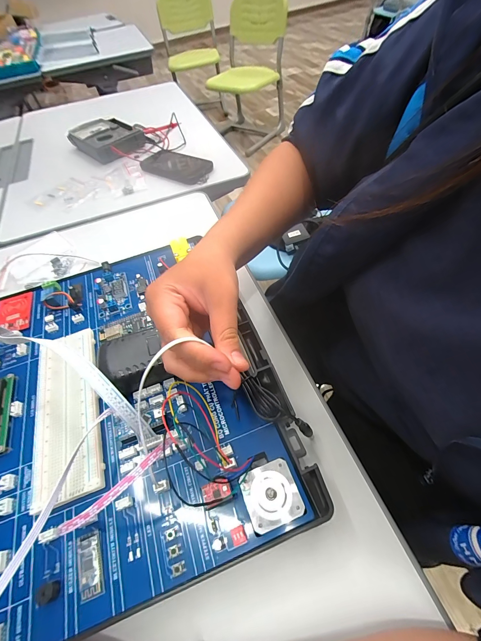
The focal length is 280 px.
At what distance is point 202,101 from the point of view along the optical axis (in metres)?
2.258

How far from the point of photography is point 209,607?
21.6 cm

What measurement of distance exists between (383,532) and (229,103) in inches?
101.49

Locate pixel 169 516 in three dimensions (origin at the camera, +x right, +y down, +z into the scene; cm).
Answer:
(-5.5, 15.1, 21.6)

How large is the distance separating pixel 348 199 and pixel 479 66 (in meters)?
0.090

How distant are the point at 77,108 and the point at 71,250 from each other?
634 millimetres

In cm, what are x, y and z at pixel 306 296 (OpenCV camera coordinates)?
(7.3, -2.6, 31.0)

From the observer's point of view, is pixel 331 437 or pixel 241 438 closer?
pixel 241 438

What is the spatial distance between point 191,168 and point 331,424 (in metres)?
0.543

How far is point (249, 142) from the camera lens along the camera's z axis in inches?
75.16

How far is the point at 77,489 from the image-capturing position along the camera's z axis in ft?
0.728

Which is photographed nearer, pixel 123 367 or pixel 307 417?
pixel 123 367

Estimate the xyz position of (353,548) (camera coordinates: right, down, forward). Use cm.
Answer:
(9.2, 18.5, 22.8)

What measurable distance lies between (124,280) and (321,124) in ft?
0.921

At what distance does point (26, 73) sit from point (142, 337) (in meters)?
1.474

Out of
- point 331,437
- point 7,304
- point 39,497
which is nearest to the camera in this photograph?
point 39,497

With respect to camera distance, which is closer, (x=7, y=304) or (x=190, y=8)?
(x=7, y=304)

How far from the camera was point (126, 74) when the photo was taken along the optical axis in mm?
1238

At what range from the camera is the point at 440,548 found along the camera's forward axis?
0.242m

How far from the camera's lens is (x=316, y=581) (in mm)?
218

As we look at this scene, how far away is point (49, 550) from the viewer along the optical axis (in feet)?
0.685

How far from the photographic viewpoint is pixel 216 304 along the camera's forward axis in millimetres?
211

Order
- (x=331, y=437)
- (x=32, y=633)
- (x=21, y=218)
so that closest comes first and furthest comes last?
(x=32, y=633)
(x=331, y=437)
(x=21, y=218)
